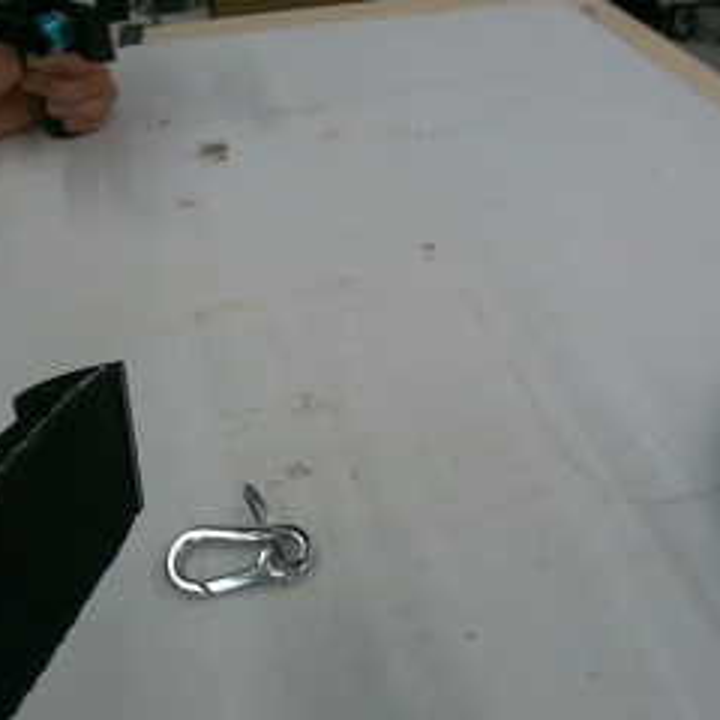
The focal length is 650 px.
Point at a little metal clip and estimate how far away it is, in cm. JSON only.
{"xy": [283, 547], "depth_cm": 21.8}
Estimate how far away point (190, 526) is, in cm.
22.8
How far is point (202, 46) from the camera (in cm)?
50.4
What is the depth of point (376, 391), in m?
0.269
